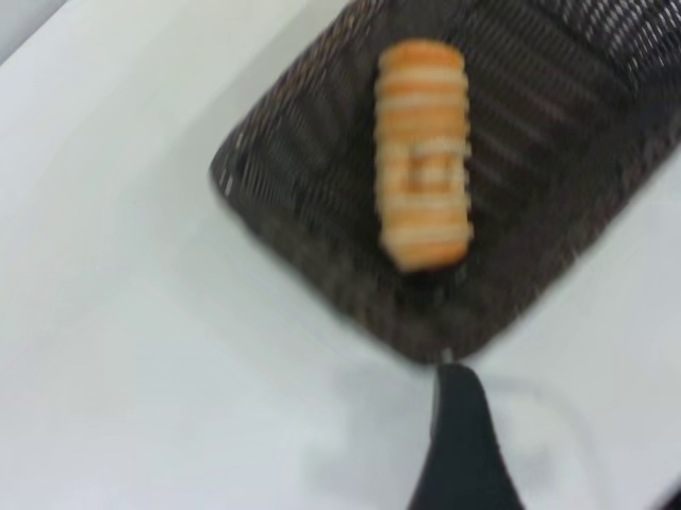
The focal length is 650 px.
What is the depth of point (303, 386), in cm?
45.6
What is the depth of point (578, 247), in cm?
35.0
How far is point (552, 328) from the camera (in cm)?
45.1
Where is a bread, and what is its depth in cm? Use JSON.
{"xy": [424, 155], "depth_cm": 40.6}
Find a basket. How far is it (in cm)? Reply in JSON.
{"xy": [287, 202], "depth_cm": 44.9}
